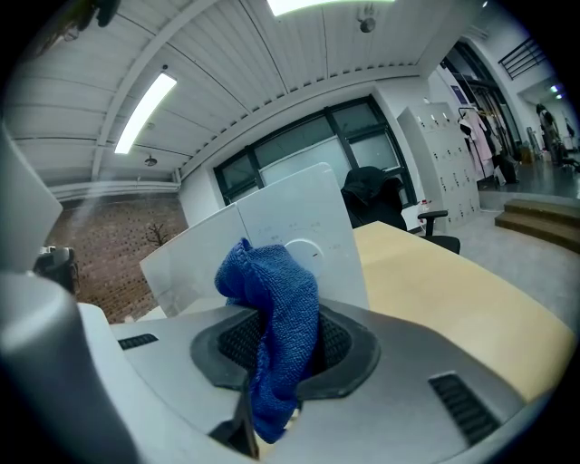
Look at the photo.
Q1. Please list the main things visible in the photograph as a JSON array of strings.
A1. ["cloth", "gripper", "table", "white panels", "office chair", "lockers", "windows", "ceiling lights", "wall", "steps", "hanging clothes"]

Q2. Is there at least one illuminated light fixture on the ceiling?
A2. Yes, there is.

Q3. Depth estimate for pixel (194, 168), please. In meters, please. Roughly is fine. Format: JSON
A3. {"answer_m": 2.6}

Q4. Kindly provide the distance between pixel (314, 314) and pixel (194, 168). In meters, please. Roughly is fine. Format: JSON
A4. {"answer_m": 3.6}

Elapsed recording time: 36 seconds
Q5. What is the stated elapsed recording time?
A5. The stated elapsed recording time is 36 seconds.

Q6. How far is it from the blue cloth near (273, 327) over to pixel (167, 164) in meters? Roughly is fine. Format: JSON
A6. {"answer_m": 3.7}

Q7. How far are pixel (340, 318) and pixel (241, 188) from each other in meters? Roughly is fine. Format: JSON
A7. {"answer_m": 3.1}

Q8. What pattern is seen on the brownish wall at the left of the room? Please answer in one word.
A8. Brick

